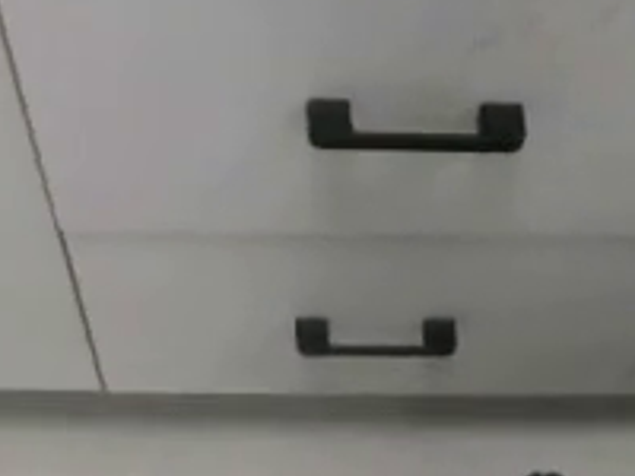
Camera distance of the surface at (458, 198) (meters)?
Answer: About 0.558 meters.
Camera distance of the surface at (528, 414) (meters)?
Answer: About 0.837 meters.
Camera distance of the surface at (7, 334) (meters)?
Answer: About 0.655 meters.
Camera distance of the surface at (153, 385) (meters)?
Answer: About 0.723 meters.
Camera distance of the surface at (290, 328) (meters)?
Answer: About 0.665 meters.
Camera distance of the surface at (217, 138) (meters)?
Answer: About 0.509 meters.
